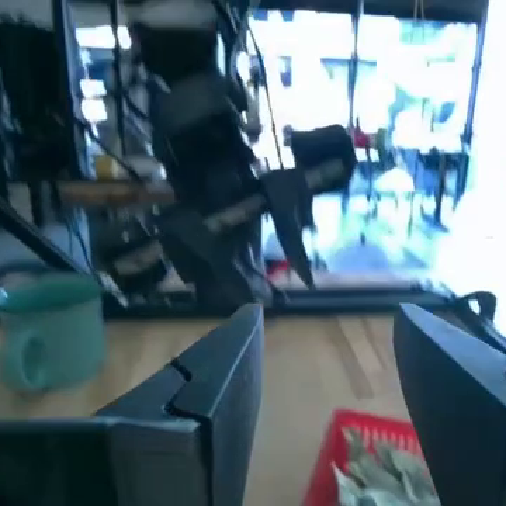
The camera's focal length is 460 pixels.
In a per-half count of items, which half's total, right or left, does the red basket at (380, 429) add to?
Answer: right
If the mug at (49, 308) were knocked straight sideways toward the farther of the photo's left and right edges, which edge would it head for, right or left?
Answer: right
